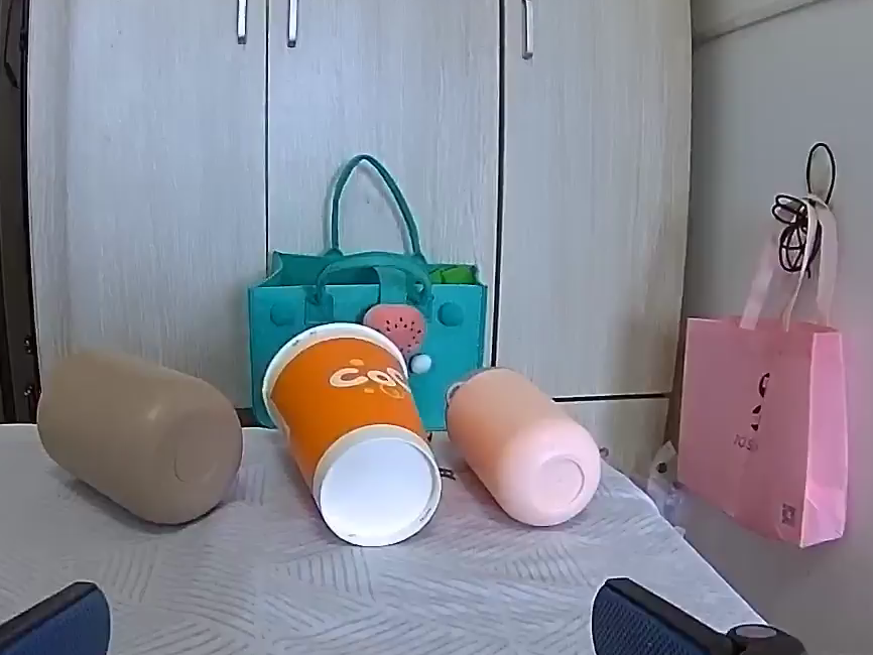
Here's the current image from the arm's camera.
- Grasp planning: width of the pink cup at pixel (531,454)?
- about 2.2 in
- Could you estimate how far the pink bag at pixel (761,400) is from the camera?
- about 34.0 in
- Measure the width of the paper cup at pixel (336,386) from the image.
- about 2.5 in
